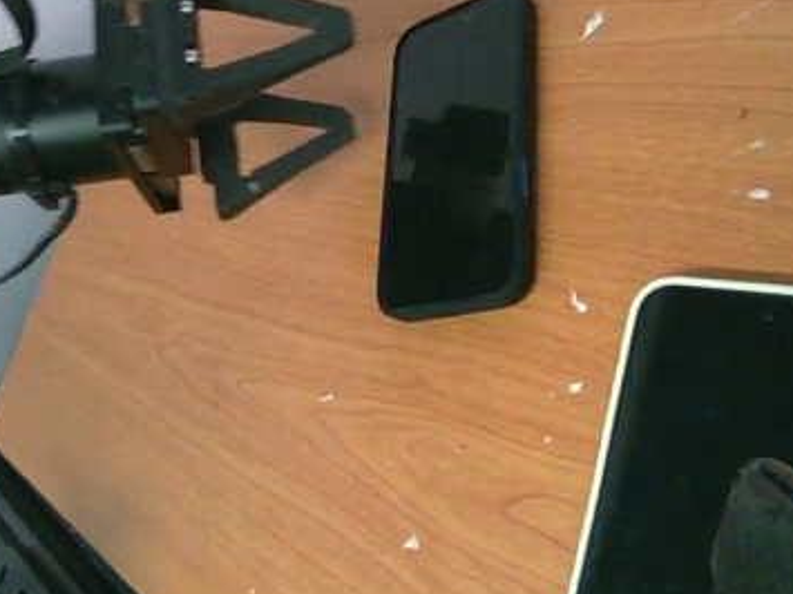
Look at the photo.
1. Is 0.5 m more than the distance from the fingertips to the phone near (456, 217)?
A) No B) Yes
B
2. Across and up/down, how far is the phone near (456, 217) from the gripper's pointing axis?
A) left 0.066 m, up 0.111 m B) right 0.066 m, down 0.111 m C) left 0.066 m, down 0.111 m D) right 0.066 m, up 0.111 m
B
